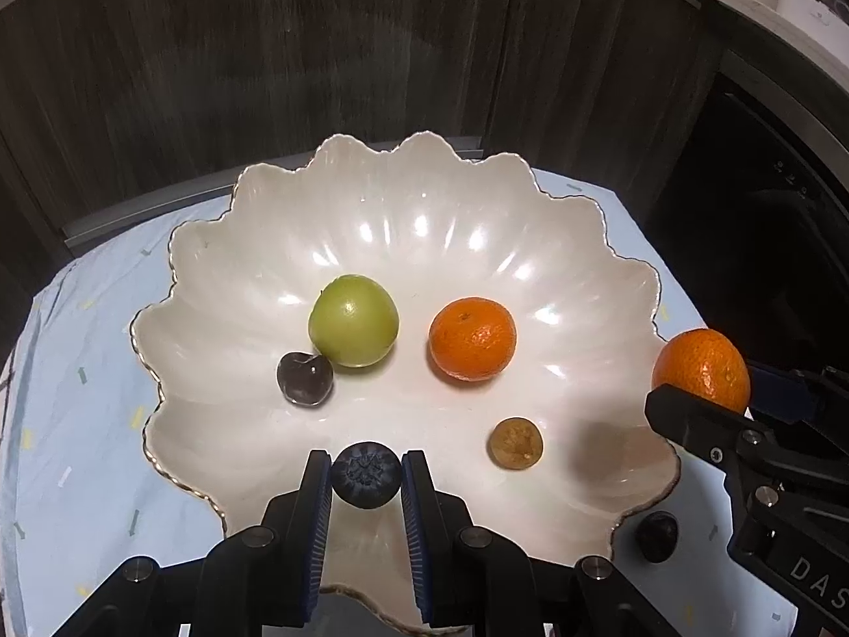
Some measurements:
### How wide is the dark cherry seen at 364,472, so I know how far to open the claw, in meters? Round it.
0.02 m

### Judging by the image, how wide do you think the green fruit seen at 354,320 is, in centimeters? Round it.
5 cm

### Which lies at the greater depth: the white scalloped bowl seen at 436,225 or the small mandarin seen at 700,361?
The white scalloped bowl

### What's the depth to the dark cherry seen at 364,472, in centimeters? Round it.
12 cm

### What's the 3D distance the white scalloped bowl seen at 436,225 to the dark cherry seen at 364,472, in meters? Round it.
0.20 m

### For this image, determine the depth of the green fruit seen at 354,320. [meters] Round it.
0.20 m

